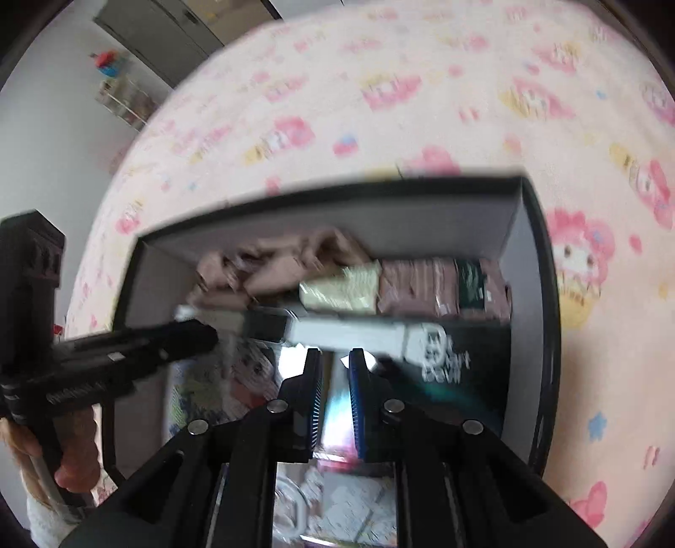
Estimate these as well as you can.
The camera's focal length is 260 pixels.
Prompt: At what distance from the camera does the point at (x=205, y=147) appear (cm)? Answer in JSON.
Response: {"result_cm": 39.1}

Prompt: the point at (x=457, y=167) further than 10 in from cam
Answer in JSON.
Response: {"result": false}

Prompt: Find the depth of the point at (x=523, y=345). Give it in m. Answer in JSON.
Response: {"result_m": 0.092}

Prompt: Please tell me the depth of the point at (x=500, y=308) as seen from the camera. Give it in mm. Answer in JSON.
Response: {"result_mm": 123}

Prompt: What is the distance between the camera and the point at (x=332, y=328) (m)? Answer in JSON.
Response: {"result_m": 0.153}

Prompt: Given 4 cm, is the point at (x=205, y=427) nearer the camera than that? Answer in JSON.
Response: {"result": false}

